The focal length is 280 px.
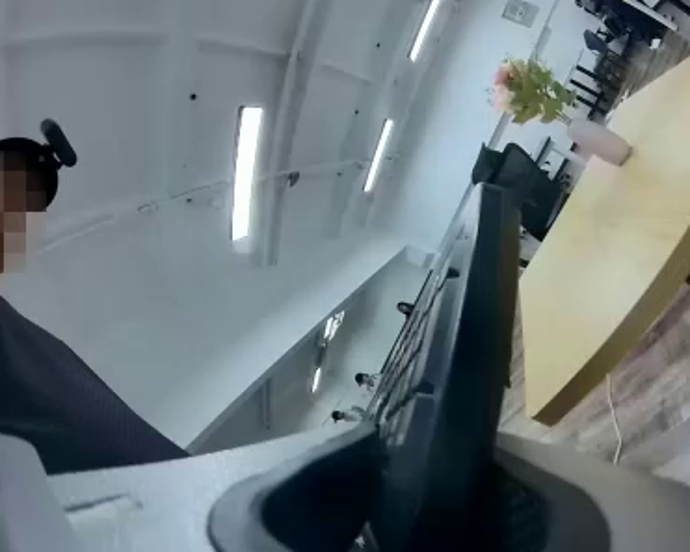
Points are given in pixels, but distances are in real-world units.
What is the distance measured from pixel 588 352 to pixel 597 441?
45.56 inches

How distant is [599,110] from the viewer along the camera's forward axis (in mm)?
2948

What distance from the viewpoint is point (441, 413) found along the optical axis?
0.06 m

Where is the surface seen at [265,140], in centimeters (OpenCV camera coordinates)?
(-107.7, -173.4, 351.5)

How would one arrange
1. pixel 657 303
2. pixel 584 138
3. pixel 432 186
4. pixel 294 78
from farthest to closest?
pixel 432 186
pixel 294 78
pixel 584 138
pixel 657 303

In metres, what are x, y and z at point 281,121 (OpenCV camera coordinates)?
(-0.850, -1.920, 3.372)

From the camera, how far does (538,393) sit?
0.31m

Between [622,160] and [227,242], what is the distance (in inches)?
159.42

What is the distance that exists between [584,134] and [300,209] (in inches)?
176.32

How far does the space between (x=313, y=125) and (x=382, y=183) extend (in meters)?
2.12

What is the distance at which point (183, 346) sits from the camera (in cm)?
363.8

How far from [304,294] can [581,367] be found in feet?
14.75

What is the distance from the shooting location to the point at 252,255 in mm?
4297

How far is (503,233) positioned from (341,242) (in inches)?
212.26

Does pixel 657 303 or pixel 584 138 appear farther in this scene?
pixel 584 138

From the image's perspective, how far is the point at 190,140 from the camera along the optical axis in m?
2.77

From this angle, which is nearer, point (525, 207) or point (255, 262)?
point (525, 207)

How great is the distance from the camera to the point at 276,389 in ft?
17.76

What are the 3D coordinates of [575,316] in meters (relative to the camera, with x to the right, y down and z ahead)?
(0.331, 0.059, 0.317)

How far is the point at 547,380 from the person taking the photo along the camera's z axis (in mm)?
308

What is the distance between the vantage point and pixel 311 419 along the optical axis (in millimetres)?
5380

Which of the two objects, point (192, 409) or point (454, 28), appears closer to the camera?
point (192, 409)

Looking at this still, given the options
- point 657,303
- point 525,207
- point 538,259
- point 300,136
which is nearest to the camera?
point 657,303
